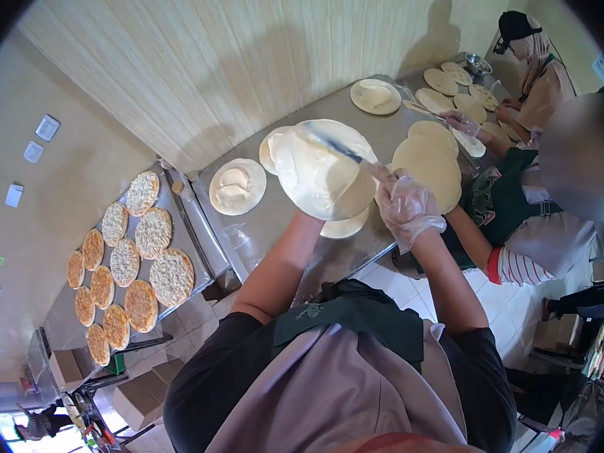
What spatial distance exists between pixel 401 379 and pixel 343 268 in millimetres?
773

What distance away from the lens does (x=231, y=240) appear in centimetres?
71.1

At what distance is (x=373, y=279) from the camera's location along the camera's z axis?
134.3 centimetres

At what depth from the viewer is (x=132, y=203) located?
77.6 centimetres

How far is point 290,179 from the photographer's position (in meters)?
0.36

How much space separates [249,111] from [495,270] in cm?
85.3

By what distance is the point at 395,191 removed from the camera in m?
0.31

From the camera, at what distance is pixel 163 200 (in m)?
0.77

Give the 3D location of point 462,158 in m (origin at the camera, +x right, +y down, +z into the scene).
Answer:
(0.582, -0.255, 0.670)

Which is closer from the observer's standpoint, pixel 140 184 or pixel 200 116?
pixel 200 116

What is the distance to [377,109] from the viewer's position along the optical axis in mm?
754

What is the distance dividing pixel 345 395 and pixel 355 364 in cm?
3.7

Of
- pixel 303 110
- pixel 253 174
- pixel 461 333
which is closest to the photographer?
pixel 461 333

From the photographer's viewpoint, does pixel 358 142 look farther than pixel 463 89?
No

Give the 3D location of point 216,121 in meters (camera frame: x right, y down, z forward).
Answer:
(-0.268, -0.338, 0.650)

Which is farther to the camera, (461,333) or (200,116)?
(200,116)

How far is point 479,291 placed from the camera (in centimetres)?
114.0

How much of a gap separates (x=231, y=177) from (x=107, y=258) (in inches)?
26.88

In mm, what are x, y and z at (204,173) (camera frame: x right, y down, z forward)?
(-355, -196, 778)

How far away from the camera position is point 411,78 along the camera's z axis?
38.17 inches

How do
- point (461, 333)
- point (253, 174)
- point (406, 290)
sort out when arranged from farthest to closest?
point (406, 290)
point (253, 174)
point (461, 333)

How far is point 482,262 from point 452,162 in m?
0.27

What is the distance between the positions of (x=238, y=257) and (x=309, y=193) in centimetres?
41.5
